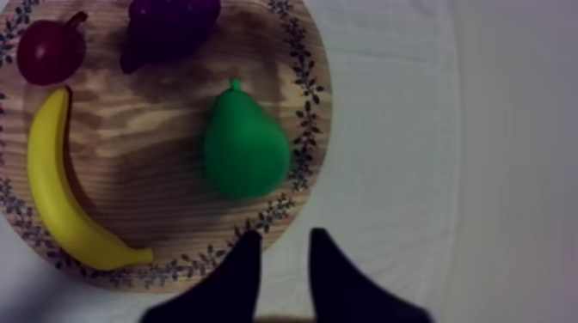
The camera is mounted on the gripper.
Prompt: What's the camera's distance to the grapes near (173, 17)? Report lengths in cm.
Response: 19.4 cm

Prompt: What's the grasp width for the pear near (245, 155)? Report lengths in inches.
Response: 2.7 in

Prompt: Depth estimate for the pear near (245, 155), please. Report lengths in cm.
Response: 21.8 cm

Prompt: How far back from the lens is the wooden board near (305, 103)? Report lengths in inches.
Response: 11.0 in

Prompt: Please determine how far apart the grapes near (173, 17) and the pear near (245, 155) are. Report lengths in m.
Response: 0.105 m

